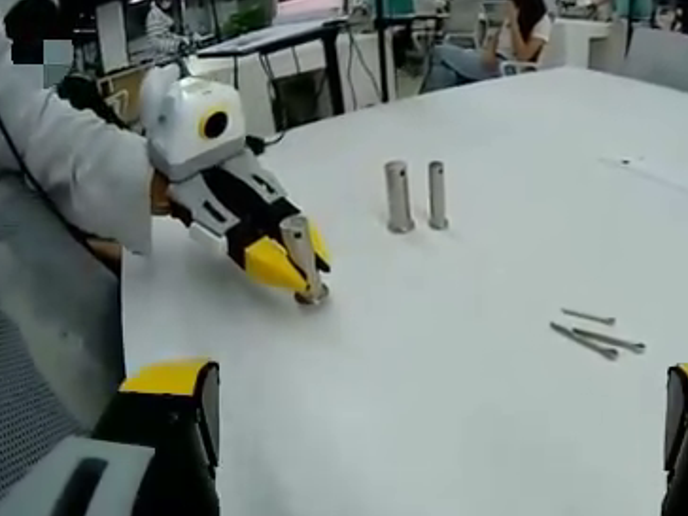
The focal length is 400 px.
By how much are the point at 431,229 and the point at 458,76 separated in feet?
6.64

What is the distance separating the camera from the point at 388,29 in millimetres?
1770

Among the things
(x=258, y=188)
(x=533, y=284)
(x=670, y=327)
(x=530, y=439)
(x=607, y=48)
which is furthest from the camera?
(x=607, y=48)

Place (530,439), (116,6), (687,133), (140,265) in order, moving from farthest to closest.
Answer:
(116,6), (687,133), (140,265), (530,439)

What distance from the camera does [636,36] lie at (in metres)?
0.79

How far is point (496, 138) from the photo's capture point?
52.9 centimetres

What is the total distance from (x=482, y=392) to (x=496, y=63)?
218.8 cm

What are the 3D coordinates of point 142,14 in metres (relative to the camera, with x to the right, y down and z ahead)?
(-3.133, -3.271, 4.450)

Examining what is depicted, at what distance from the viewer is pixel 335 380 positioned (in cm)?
24.4

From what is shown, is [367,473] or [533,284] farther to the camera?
[533,284]

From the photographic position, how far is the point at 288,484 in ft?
0.62

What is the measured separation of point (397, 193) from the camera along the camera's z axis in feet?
1.14

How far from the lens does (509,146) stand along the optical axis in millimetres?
497

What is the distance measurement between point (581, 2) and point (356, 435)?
4.99 metres

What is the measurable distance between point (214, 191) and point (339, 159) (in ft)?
0.86

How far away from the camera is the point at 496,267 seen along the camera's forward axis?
304mm

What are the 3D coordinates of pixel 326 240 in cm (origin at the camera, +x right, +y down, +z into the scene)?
(-1.7, -1.6, 37.9)

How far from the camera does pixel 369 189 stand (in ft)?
1.48

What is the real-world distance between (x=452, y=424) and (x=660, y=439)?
0.12 m

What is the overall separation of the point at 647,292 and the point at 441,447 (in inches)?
7.74

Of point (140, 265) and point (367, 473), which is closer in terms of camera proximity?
point (367, 473)

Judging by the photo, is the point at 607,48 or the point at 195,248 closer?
the point at 195,248

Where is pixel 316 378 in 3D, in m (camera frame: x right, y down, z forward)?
(-0.019, 0.077, 0.247)
